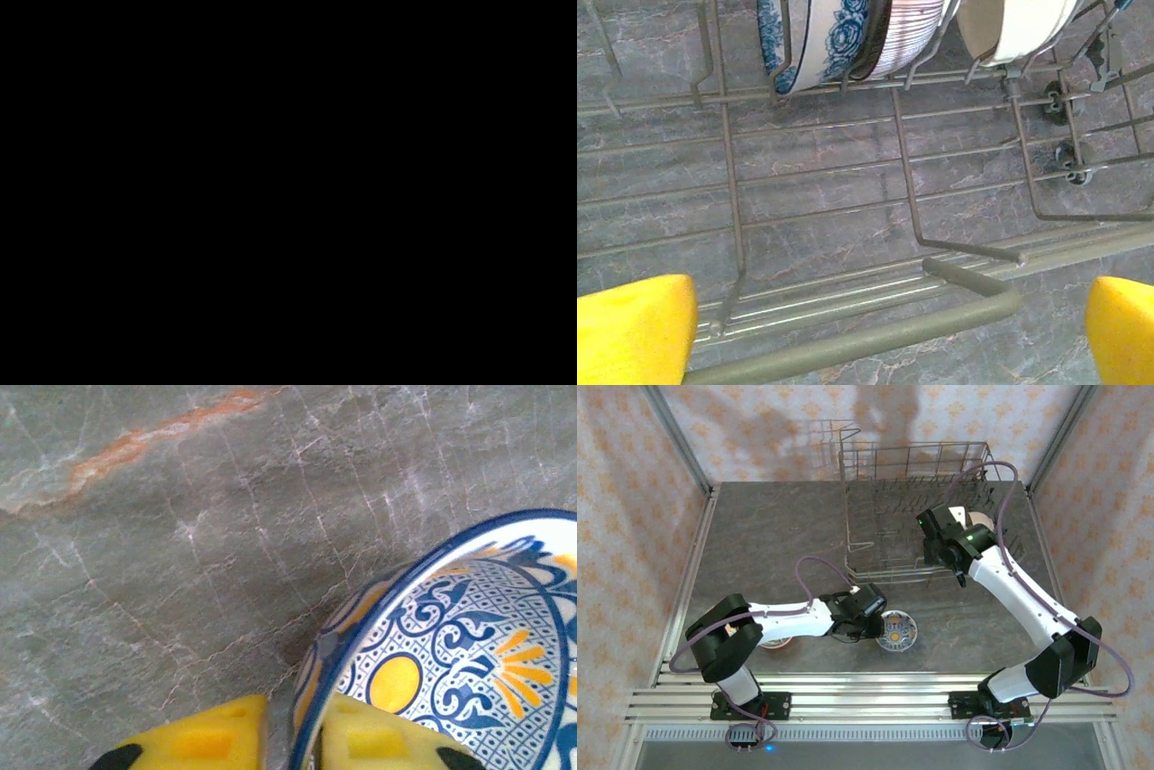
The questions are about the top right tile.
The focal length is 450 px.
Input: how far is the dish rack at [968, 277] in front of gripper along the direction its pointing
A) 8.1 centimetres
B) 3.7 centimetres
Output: B)
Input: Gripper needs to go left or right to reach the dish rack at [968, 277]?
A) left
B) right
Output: B)
